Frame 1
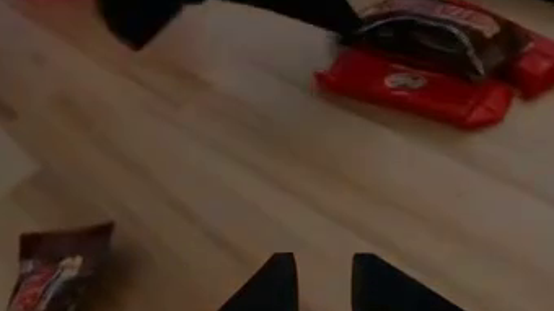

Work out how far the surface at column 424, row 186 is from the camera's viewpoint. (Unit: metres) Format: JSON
{"estimate_m": 0.224}
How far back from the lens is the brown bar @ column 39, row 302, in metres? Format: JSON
{"estimate_m": 0.191}
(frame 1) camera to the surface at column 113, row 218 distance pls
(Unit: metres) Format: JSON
{"estimate_m": 0.242}
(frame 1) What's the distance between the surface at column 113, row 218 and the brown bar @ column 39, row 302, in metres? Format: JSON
{"estimate_m": 0.058}
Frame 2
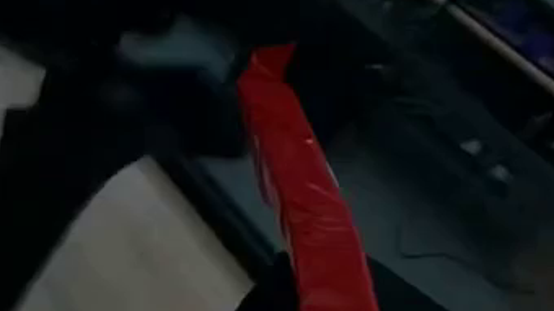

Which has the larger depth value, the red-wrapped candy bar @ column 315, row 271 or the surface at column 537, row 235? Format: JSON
{"estimate": "surface at column 537, row 235"}
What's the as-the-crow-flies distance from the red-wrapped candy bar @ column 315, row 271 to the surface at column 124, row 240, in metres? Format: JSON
{"estimate_m": 0.278}
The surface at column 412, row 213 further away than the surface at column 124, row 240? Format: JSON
{"estimate": true}
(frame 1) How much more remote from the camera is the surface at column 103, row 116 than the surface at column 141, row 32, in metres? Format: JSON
{"estimate_m": 0.088}
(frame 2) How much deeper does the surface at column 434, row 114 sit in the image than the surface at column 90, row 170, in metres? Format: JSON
{"estimate_m": 2.829}
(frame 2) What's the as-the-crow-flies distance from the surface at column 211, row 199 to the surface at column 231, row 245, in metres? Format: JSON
{"estimate_m": 0.038}
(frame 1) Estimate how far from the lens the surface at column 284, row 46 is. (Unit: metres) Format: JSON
{"estimate_m": 0.314}
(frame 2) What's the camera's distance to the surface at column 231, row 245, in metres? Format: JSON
{"estimate_m": 0.370}
